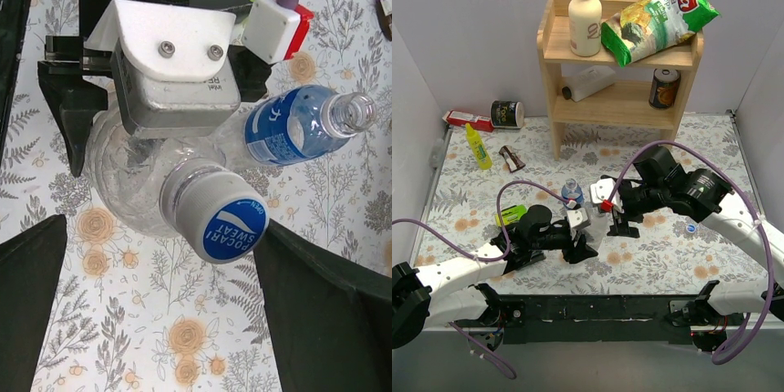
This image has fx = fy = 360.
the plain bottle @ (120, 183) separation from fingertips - 0.026 metres.
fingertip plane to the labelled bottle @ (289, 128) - 0.122 metres.
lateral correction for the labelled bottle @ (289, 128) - Right.
